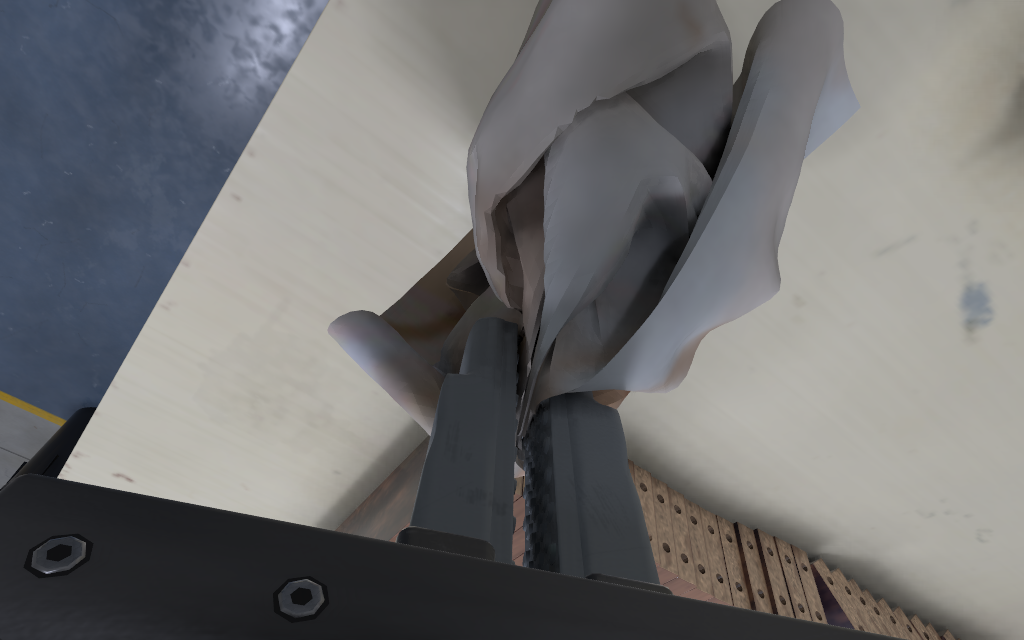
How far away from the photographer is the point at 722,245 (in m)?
0.117

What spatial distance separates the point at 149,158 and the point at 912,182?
134.4cm

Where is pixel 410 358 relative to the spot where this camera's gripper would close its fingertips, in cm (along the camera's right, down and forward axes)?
(-2.7, 0.0, 0.1)

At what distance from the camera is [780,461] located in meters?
0.367

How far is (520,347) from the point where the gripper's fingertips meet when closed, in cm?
0.4

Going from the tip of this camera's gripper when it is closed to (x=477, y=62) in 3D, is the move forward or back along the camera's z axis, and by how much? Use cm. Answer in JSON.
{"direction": "forward", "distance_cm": 8.0}

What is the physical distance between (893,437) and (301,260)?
0.330 meters

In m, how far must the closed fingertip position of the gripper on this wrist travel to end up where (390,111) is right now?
0.142

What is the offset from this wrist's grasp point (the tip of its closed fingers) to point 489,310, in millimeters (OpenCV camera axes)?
(-8, -12, 10)

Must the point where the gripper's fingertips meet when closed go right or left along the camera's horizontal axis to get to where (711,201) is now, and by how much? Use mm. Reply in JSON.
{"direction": "right", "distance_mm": 35}

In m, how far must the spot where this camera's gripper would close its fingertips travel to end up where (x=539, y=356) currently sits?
0.035

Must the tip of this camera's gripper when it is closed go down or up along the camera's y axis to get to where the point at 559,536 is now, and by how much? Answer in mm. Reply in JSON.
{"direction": "down", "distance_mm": 21}

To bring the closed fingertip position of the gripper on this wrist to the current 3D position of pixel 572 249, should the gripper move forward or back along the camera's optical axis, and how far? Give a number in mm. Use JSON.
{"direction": "back", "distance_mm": 42}

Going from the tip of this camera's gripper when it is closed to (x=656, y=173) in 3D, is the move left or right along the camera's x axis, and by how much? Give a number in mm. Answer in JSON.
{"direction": "right", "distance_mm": 24}

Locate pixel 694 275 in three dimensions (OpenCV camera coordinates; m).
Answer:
(0.033, -0.008, 0.114)

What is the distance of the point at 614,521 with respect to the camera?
0.303 feet

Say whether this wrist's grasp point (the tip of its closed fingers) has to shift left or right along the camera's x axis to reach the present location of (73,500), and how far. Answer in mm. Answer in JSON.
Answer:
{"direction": "left", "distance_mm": 44}

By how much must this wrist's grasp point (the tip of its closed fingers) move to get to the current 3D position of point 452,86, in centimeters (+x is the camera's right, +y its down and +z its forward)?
(-2.5, -10.0, 8.7)

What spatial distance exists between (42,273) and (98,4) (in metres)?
0.704

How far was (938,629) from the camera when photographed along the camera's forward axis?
481 millimetres
